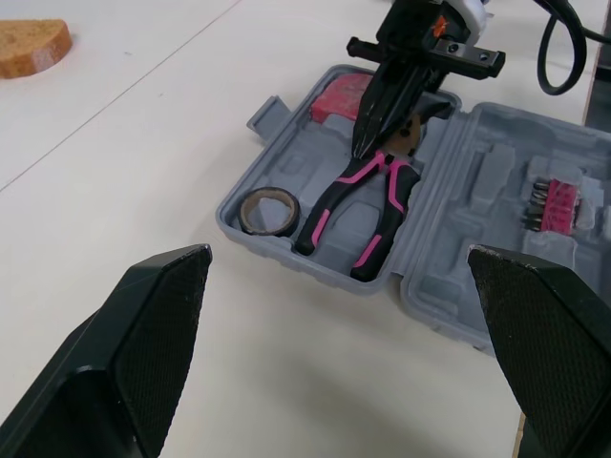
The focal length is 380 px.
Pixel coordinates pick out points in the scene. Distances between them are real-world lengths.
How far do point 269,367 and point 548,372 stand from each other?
6.40 inches

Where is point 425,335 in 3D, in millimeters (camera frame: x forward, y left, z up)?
(215, -68, -63)

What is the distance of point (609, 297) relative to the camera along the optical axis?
21.7 cm

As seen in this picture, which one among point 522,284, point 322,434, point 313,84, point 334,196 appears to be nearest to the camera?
point 522,284

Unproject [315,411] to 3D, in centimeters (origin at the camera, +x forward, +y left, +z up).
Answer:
(19.4, -0.4, -9.7)

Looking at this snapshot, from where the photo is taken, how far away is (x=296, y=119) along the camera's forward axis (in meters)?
0.306

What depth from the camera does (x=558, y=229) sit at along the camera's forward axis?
0.235 metres

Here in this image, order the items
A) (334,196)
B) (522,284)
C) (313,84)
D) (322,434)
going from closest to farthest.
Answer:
(522,284)
(322,434)
(334,196)
(313,84)

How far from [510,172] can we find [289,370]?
21.0cm

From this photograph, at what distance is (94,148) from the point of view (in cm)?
32.4

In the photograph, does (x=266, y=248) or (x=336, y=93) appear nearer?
(x=266, y=248)

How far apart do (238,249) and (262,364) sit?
7.9 cm

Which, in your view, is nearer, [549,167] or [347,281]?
[347,281]

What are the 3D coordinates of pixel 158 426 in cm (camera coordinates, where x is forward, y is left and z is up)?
(6.9, 2.8, -3.8)

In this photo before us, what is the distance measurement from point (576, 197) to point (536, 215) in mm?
31

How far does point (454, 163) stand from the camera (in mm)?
268

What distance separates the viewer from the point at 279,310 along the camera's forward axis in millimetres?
228

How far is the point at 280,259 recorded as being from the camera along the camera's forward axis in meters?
0.239

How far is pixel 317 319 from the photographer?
224 mm

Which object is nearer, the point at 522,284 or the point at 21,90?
the point at 522,284

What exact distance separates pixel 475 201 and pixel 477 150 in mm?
53

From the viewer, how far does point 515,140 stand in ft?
0.964
